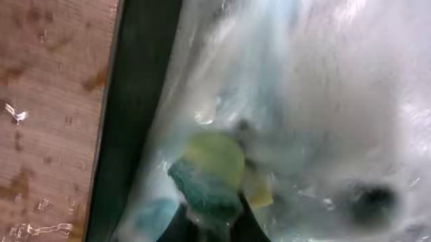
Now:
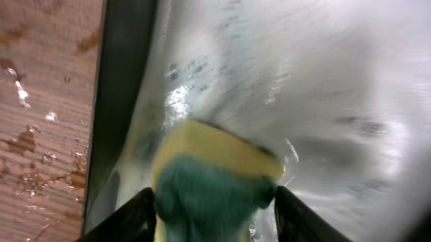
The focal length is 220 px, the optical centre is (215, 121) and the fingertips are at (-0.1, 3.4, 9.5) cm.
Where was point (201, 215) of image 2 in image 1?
out of view
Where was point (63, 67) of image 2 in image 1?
[65, 107]
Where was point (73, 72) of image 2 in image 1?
[76, 113]
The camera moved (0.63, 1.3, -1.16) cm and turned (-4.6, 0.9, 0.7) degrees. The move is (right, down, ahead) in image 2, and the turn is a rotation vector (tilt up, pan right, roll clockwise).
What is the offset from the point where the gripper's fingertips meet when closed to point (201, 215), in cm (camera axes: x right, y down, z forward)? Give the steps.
Match in image 1: out of view, so can't triangulate
Depth by eye ~ 8.3 cm
Right of the camera = (x - centre x) * depth / focal length = (201 - 215) * 8.3 / 220 = -0.5 cm
Down from the camera = (y - centre y) * depth / focal length = (215 - 121) * 8.3 / 220 = 3.5 cm
From the fingertips = (right, down, depth) - fingertips = (-0.5, 3.5, 8.3) - (-0.1, 3.4, 9.5) = (-0.4, 0.1, -1.2) cm
Between the fingers? yes
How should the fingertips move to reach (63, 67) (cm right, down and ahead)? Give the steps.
Match in image 1: (65, 107)
Lens distortion: small
Corrected for the turn = (65, 107) rotated by (4.6, -0.9, -0.7) degrees = (58, 91)
Shift in y = 91 - 67 = 24 px
Pixels from centre = 91 - 121 = -30 px
Depth = (focal length * move down - pixels from centre * move ahead) / shift = (220 * 1.3 - (-30) * (-1.16)) / 24 = (286 - 34.8) / 24 = 251.2 / 24 = 10.5 cm
Right of the camera = (x - centre x) * depth / focal length = (63 - 215) * 10.5 / 220 = -7.3 cm
Down from the camera = (y - centre y) * depth / focal length = (67 - 121) * 10.5 / 220 = -2.6 cm
From the fingertips = (right, down, depth) - fingertips = (-7.3, -2.6, 10.5) - (-0.1, 3.4, 9.5) = (-7.2, -6.0, 1.0) cm
Between the fingers? no
